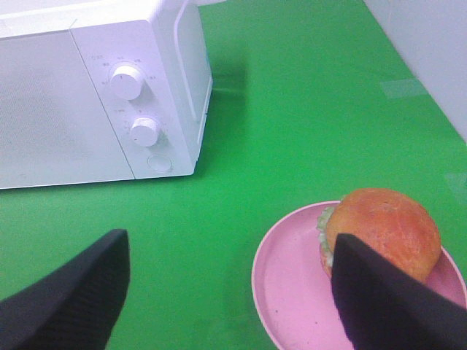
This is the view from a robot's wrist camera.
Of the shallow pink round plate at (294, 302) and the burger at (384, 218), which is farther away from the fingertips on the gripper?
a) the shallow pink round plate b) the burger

a) the shallow pink round plate

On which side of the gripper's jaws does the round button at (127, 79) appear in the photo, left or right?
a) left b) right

a) left

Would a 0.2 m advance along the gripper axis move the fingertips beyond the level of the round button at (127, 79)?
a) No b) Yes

a) No

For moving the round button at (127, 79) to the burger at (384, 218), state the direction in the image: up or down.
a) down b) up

a) down

